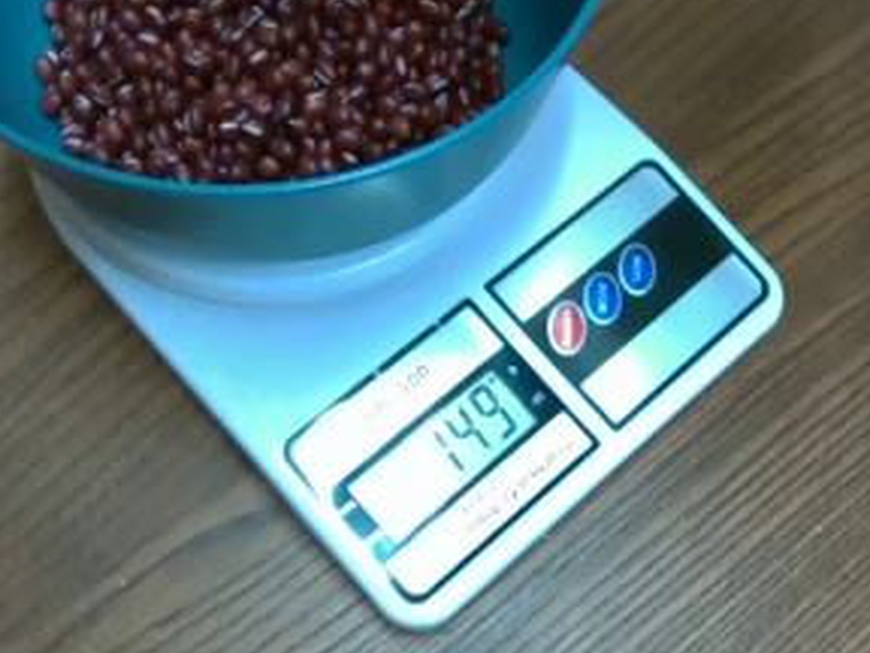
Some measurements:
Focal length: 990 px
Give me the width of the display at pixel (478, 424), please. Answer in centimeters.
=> 2.1 cm.
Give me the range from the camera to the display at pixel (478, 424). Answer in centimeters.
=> 26.9 cm.
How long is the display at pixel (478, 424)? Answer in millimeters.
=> 52 mm.
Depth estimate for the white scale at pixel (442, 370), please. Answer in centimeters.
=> 27.1 cm.
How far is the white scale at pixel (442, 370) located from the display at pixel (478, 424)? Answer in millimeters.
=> 18 mm.
